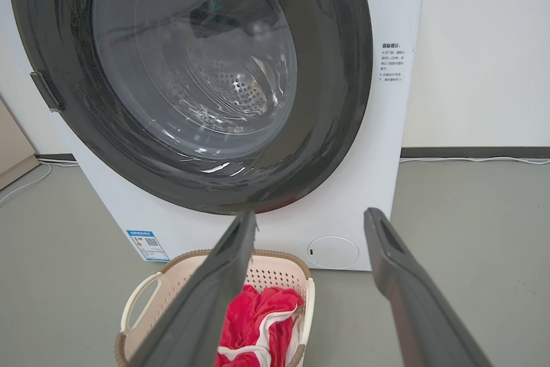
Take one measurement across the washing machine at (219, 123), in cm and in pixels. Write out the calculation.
Real size ≈ 60.3 cm
Edges: (54, 123), (403, 123)
Size in pixels = 403 − 54 = 349 px
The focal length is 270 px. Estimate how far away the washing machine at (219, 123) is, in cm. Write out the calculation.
Distance from the camera = focal length × real size / size in pixels = 270 × 60.3 / 349 = 46.7 cm
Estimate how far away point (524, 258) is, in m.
0.637
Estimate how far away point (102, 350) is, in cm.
53.6
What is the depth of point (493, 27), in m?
0.793
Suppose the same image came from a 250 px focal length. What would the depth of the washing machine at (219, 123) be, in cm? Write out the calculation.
Distance from the camera = focal length × real size / size in pixels = 250 × 60.3 / 349 = 43.2 cm
